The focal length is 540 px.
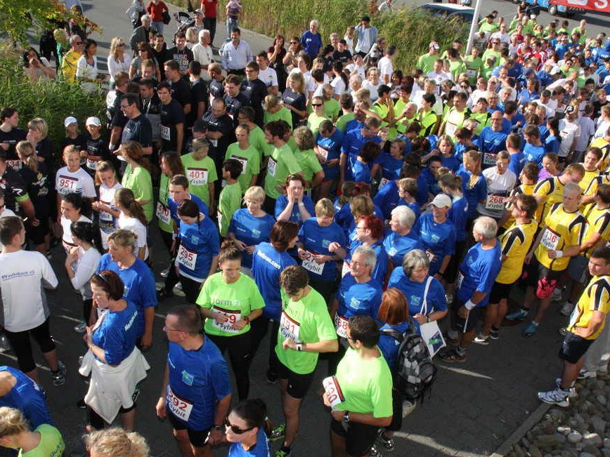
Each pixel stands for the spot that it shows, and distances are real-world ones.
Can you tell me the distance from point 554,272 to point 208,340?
15.3 feet

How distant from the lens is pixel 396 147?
298 inches

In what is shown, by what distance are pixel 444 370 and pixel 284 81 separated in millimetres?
8896

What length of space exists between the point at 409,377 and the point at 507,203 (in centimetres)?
402

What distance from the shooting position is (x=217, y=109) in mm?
7857

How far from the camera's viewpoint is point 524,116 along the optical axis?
9629 mm

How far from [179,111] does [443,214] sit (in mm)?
4229

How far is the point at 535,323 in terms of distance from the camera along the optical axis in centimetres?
697

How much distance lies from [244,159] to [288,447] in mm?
3772

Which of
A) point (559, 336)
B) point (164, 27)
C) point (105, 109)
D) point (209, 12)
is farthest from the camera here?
point (164, 27)

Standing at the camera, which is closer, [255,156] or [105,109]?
[255,156]

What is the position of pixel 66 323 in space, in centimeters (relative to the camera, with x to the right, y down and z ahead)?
(-277, 111, 626)

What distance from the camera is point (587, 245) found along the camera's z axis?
6585 mm

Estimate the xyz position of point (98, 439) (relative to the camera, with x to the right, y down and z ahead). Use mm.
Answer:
(-1211, 1233, 3148)

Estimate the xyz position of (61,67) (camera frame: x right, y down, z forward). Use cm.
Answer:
(-463, -306, 1035)

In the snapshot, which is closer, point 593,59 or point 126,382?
point 126,382

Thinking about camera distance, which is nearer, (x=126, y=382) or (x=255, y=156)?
(x=126, y=382)

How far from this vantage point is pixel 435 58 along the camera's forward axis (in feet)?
42.8

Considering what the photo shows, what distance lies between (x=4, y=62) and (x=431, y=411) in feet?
30.5

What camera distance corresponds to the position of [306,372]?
4.48 metres

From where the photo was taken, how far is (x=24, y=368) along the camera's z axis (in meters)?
5.04

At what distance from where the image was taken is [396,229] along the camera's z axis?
579cm

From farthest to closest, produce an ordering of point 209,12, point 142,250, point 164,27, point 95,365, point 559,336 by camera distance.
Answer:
point 164,27, point 209,12, point 559,336, point 142,250, point 95,365
